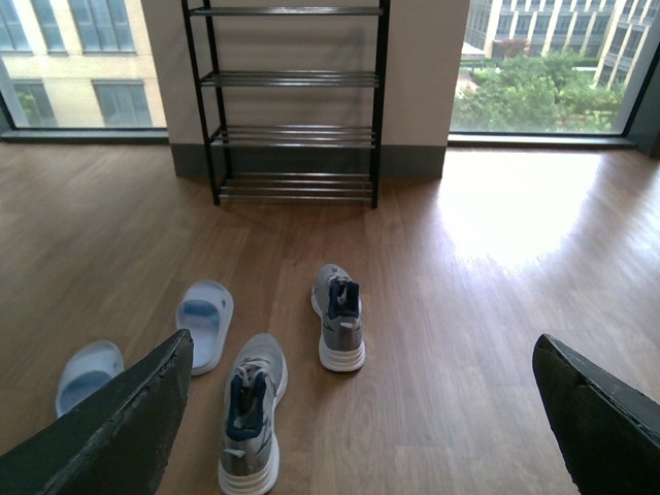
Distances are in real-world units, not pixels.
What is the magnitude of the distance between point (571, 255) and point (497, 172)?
563 millimetres

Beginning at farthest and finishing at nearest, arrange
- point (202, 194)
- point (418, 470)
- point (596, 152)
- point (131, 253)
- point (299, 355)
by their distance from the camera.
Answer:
point (596, 152) → point (202, 194) → point (131, 253) → point (299, 355) → point (418, 470)

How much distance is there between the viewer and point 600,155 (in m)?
1.709

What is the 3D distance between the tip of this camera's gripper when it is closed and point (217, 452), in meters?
0.594

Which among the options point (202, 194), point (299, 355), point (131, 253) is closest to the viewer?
point (299, 355)

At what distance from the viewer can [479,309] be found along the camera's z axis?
0.876 m

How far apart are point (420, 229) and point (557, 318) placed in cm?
43.6

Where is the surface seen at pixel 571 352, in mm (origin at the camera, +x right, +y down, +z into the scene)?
(54, 22, 91)

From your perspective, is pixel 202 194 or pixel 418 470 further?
pixel 202 194

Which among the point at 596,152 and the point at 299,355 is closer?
the point at 299,355

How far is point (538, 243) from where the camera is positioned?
1.111 meters

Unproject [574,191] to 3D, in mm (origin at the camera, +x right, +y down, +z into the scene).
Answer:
(841, -210, 1400)

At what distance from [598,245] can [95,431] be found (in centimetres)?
129.3

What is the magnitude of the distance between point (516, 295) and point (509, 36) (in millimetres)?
1274

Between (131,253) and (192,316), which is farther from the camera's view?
(131,253)

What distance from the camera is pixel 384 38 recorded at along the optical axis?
1.138 meters

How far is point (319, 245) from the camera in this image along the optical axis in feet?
3.564

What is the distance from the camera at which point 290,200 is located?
1.313 metres

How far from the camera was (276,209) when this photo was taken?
1260mm

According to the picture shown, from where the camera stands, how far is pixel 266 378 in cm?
60.2

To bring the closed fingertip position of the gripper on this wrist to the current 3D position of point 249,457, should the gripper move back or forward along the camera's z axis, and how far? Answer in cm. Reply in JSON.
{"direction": "forward", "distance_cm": 43.1}

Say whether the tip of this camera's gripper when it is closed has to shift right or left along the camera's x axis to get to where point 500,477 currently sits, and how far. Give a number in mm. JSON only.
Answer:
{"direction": "right", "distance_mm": 236}

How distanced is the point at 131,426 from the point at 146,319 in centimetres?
84.0

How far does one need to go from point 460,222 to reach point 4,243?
124.4cm

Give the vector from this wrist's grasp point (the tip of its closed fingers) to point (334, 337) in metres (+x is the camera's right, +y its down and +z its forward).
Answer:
(0.000, 0.125, 0.608)

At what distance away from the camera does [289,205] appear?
1287mm

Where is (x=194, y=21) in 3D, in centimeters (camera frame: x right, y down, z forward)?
(-39.2, -66.8, 117.4)
